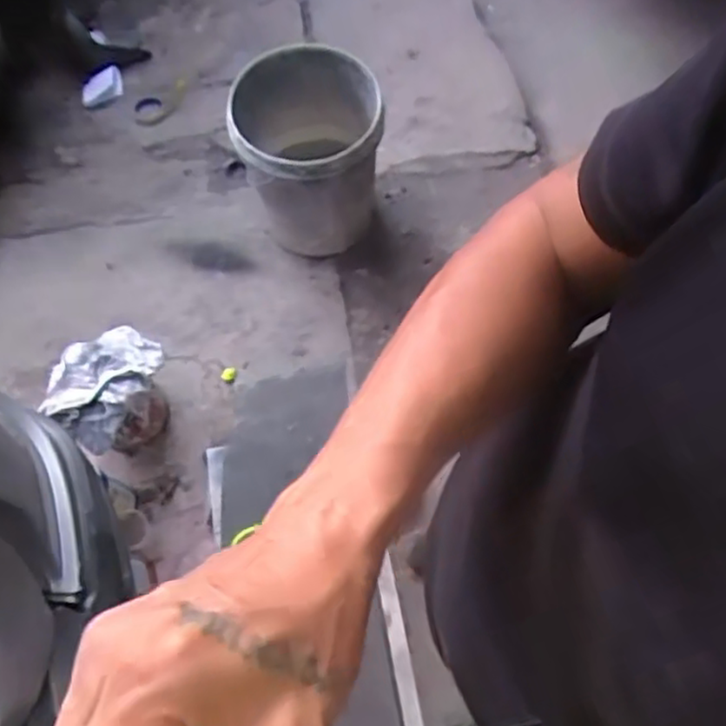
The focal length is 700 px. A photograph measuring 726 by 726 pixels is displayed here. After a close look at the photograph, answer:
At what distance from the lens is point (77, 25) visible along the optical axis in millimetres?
1794

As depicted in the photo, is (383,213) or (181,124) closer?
(383,213)

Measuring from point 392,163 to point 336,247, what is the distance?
29.7 centimetres

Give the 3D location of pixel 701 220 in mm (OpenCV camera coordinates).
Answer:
(125, -53, 258)

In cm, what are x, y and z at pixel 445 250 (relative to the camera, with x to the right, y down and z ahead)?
(18.5, -25.2, 155.5)

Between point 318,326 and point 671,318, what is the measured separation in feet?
4.213

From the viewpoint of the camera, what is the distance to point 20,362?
1.618m

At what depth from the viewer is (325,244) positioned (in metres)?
1.529

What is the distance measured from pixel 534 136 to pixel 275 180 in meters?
0.754

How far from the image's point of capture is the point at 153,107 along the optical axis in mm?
1796

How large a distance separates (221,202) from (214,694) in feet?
5.351

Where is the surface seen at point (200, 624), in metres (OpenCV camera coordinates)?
(-0.049, 0.079, 0.209)

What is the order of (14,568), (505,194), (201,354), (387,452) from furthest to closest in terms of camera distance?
1. (505,194)
2. (201,354)
3. (14,568)
4. (387,452)

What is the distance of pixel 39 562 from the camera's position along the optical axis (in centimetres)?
83.2

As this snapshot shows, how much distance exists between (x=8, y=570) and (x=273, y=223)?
0.924 metres

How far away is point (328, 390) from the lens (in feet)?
3.831

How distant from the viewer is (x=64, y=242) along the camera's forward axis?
1.639 meters

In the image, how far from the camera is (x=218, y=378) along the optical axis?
154.4 centimetres

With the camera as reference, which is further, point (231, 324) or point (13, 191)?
point (13, 191)

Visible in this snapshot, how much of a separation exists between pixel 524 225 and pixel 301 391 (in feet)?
2.678

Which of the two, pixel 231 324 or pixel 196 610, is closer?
pixel 196 610

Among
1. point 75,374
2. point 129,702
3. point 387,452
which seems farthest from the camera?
point 75,374

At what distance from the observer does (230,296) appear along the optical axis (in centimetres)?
158.4
